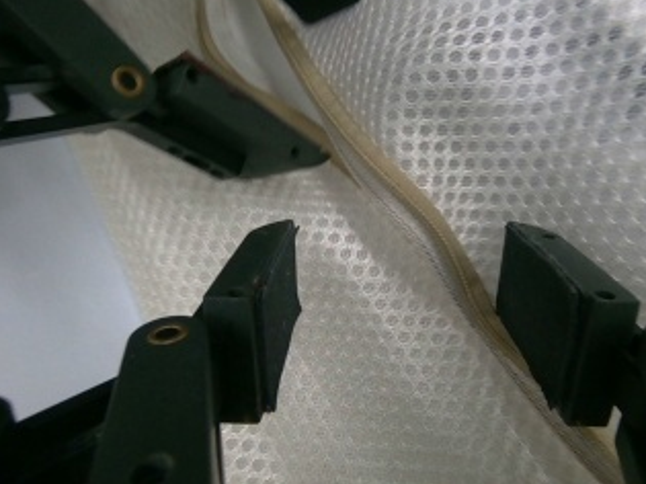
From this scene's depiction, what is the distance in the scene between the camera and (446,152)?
10.9cm

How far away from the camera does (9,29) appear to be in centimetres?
7.7

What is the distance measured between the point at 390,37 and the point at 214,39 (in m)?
0.06

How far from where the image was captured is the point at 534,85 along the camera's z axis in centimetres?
11.3

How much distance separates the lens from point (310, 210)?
13.2cm

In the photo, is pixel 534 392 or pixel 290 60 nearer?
pixel 534 392

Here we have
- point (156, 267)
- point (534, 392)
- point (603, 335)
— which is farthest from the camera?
point (156, 267)

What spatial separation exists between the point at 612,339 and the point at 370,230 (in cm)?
6.9

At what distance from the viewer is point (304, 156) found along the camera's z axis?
0.12 meters

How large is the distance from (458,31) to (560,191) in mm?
53

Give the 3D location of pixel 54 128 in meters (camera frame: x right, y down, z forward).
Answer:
(-0.045, -0.019, 0.078)

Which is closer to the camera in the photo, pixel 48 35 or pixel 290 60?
pixel 48 35

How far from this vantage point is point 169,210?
136 millimetres

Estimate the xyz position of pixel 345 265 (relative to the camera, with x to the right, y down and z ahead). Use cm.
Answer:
(0.7, 0.7, 12.5)

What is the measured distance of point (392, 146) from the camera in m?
0.12

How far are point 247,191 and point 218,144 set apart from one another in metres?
0.03

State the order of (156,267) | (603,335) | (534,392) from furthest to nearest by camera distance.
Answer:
1. (156,267)
2. (534,392)
3. (603,335)

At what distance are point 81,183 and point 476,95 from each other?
124 millimetres

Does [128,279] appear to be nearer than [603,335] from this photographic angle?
No

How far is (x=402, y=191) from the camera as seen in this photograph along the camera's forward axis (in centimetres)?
11.4

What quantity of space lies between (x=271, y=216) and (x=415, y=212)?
1.71 inches

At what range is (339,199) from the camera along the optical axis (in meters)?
0.13

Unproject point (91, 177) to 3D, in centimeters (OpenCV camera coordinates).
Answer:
(-7.3, -2.0, 14.6)
